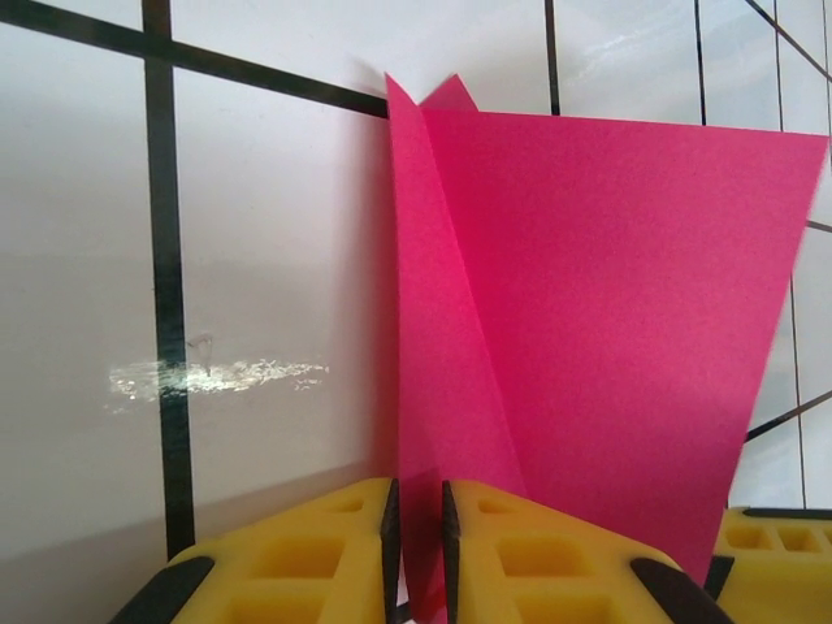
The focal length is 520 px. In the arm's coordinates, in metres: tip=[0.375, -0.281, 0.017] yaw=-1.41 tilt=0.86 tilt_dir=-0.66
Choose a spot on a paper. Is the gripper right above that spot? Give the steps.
Paper: pixel (596, 265)
Going straight down, the gripper lands at: (415, 500)
Gap right in the picture ≈ 0.037 m
Gap up in the picture ≈ 0.046 m
Picture right, in the arm's axes = (cos(yaw), sin(yaw)) = (cos(-1.41), sin(-1.41)) = (0.160, -0.987)
Picture up, in the arm's axes = (-sin(yaw), cos(yaw)) = (0.987, 0.160)
Move = gap right × picture right + gap up × picture up = 0.037 × (0.160, -0.987) + 0.046 × (0.987, 0.160) = (0.051, -0.029) m
Target = tip + move = (0.375, -0.281) + (0.051, -0.029) = (0.426, -0.310) m
Distance to move = √(0.051² + (-0.029)²) = 0.059 m
Lined up (within 0.02 m)? 0.059 ≥ 0.02, so no
